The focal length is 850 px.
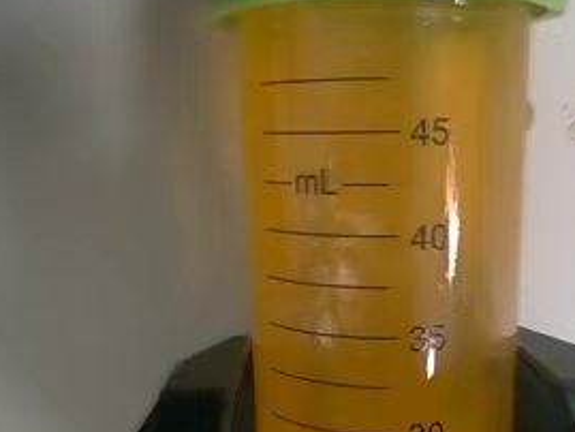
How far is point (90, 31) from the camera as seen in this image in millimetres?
112

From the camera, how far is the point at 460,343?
80 mm

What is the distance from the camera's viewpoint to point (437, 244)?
0.078 metres

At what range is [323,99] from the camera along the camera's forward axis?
7.9 cm

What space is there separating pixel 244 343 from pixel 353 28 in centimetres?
3.6

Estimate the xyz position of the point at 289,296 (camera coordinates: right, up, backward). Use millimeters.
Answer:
(0, -8, -84)

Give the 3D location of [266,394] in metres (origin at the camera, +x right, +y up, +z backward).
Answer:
(-0.002, -0.019, -0.088)

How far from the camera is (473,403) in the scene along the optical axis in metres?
0.081

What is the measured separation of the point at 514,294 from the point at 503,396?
11 millimetres

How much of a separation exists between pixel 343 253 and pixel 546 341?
0.027m

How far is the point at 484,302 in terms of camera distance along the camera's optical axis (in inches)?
3.21

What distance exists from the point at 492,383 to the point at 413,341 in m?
0.011

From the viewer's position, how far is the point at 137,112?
113 millimetres

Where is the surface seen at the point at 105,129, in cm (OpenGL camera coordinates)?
(-2.4, 1.1, -11.3)

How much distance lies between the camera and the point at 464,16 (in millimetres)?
77

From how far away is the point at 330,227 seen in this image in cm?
8.0
